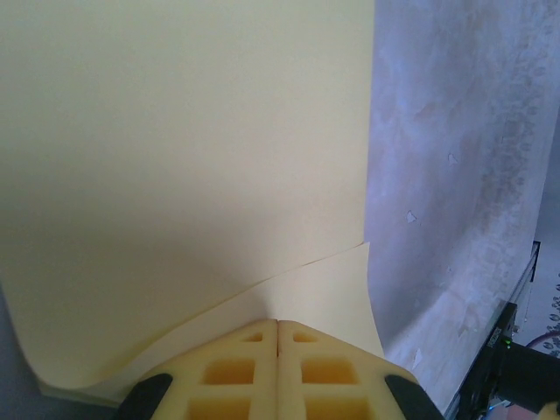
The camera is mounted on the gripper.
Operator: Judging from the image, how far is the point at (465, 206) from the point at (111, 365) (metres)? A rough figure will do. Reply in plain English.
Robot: Just about 0.22 meters.
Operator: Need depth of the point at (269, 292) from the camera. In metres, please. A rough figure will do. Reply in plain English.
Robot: Around 0.09 meters.
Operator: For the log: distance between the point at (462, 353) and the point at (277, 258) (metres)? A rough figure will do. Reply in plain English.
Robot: It's about 0.28 meters.
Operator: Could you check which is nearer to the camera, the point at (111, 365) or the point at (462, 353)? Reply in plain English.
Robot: The nearer one is the point at (111, 365).
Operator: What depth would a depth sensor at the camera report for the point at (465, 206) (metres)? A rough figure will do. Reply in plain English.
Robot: Estimated at 0.22 meters.
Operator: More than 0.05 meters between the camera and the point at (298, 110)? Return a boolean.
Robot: True
